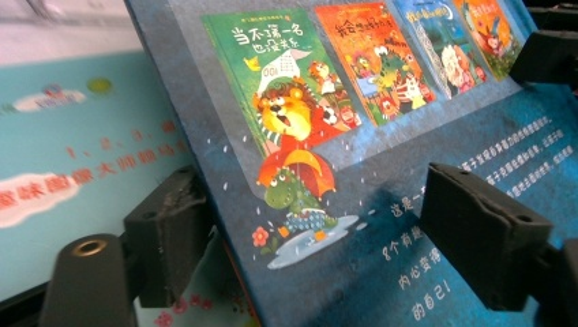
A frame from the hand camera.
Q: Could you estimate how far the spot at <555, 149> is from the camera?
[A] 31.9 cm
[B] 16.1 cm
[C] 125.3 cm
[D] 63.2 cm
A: B
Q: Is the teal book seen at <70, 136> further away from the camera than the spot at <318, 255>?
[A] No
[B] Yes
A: B
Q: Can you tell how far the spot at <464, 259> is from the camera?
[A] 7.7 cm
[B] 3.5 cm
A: A
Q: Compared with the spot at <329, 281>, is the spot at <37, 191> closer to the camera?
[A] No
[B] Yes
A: A
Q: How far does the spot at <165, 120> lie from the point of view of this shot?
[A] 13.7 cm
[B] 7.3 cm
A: A
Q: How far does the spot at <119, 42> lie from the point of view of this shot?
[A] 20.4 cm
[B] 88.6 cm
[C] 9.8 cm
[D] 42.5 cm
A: A
